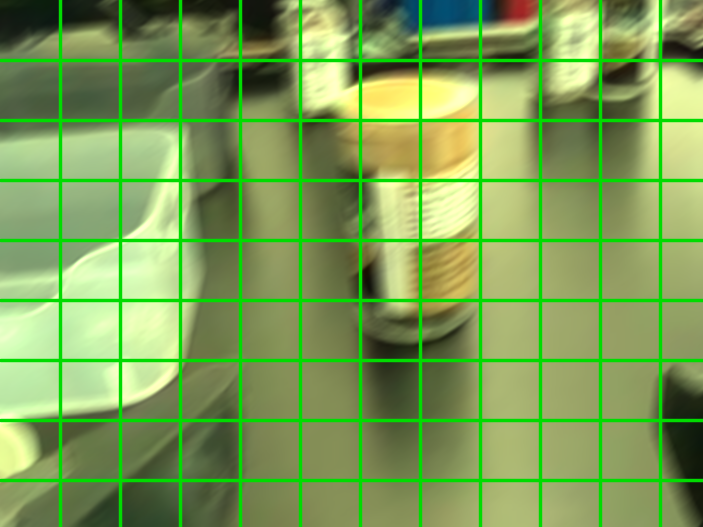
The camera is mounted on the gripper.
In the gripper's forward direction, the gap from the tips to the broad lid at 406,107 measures 20.1cm.
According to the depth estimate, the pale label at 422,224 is 30.6cm from the camera.
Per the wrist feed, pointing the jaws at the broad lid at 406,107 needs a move up.
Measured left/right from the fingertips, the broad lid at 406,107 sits 0.8cm left.
